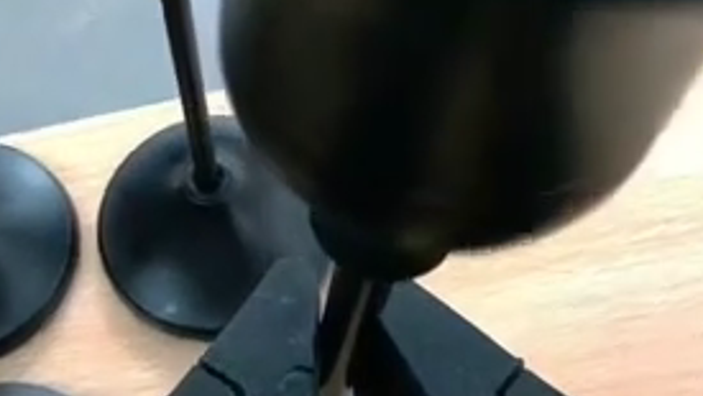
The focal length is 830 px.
For the spot at (182, 243) versus the spot at (305, 297), closer to the camera is the spot at (305, 297).
In the comparison between the spot at (34, 118) and the spot at (226, 223), the closer to the camera is the spot at (226, 223).
Seen from the camera, the spot at (387, 259) lies at a depth of 7.8 centimetres.
The photo places the spot at (336, 302) at a depth of 9.1 centimetres.
The estimated depth of the spot at (494, 366) from the camera is 7.8 centimetres.
